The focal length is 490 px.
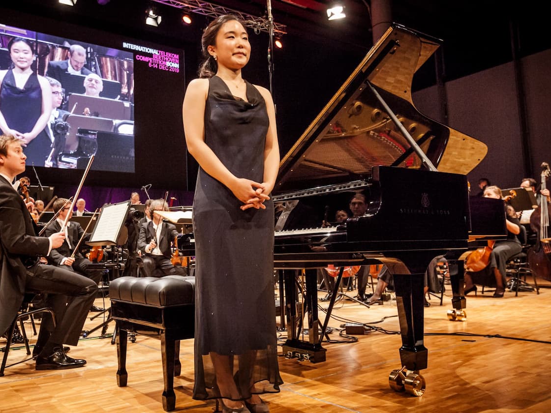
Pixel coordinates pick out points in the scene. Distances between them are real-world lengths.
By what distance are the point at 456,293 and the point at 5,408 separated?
4.23 m

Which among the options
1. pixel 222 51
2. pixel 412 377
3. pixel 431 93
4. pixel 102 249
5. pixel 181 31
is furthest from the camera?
pixel 431 93

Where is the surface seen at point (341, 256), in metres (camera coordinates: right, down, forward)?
(0.33, 0.25, 2.51)

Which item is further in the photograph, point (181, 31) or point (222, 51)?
point (181, 31)

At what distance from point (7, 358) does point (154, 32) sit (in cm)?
831

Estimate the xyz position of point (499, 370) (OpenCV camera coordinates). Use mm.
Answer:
(1314, 976, 3050)

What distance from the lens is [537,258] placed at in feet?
24.1

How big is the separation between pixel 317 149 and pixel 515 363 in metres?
1.83

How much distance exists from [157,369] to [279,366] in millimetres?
804

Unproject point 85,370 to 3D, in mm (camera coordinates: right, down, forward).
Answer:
(-1260, 1093, 3133)

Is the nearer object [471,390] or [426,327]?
[471,390]

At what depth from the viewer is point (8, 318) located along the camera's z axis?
113 inches

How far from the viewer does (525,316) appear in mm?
5194

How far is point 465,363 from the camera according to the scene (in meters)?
3.25

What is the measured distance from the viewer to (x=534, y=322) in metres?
4.80

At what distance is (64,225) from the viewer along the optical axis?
11.3 ft

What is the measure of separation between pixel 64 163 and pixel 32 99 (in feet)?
4.17

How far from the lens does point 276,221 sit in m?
3.15

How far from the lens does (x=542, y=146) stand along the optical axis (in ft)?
34.0

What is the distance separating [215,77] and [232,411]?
1.31m

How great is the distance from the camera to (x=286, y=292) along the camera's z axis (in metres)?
3.32

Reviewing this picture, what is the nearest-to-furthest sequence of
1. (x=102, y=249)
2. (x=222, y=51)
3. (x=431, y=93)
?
(x=222, y=51) < (x=102, y=249) < (x=431, y=93)

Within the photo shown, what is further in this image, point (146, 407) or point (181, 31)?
point (181, 31)
